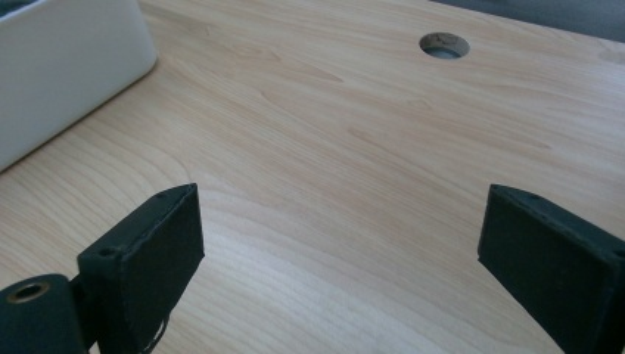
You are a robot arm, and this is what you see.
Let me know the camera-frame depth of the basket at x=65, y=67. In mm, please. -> 245 millimeters.
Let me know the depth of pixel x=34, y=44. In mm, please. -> 221 millimeters.
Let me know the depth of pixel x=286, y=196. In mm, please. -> 225 millimeters.
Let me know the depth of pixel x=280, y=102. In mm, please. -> 286 millimeters.
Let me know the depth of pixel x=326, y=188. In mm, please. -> 228 millimeters.
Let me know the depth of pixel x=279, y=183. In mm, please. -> 232 millimeters.
